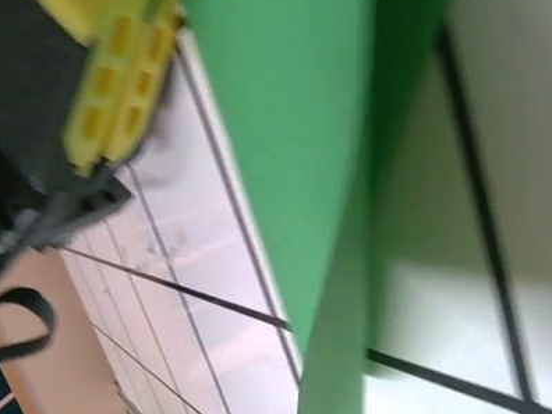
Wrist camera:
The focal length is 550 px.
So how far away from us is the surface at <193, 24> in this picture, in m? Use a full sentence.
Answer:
From where the picture was taken, the surface at <193, 24> is about 0.158 meters away.
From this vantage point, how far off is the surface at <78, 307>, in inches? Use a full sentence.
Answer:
The camera sees the surface at <78, 307> at a depth of 26.3 inches.
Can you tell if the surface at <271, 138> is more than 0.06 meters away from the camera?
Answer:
Yes.
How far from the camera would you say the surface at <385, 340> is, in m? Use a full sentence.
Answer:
The surface at <385, 340> sits 0.137 meters from the camera.
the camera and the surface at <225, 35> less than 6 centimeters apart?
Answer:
No.
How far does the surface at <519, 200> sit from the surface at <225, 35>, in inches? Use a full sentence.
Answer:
A straight line from the surface at <225, 35> to the surface at <519, 200> would be 3.5 inches long.
